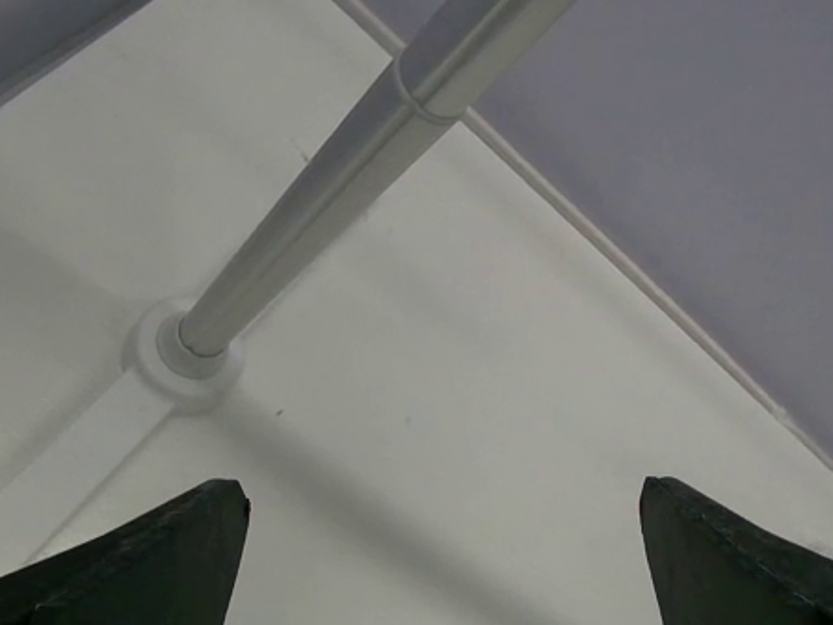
<question>Still short of the post at pixel (335, 179) after the jaws advance 5 centimetres straight ahead? Write 1 for yes and 0 for no.</question>
<answer>1</answer>
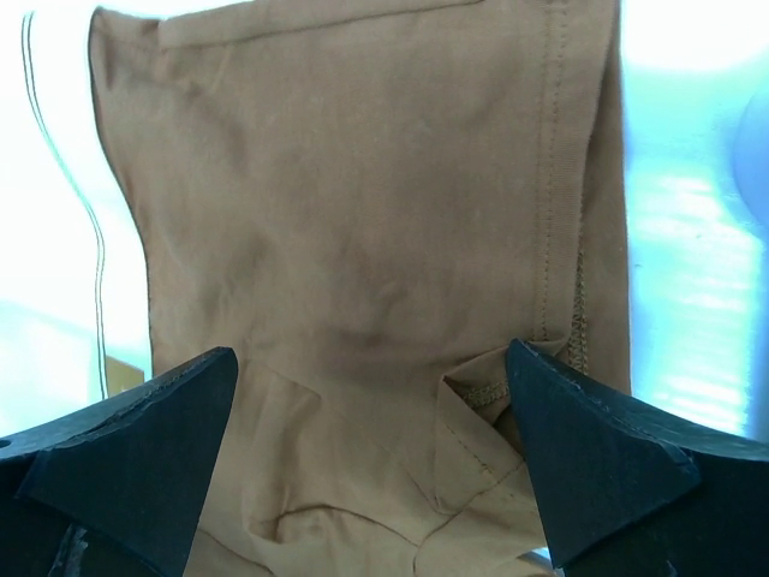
<question>Still short of the underwear at pixel (361, 216) after the jaws advance 2.1 centimetres straight ahead? Write 1 for yes and 0 for no.</question>
<answer>1</answer>
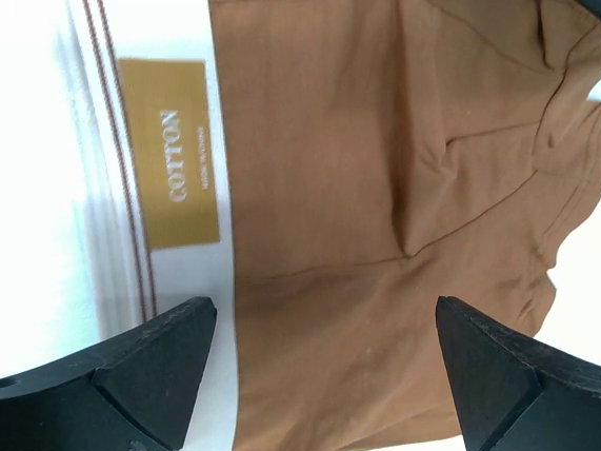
<question>Still short of the underwear at pixel (358, 190) after the jaws advance 5 centimetres straight ahead? Write 1 for yes and 0 for no.</question>
<answer>0</answer>
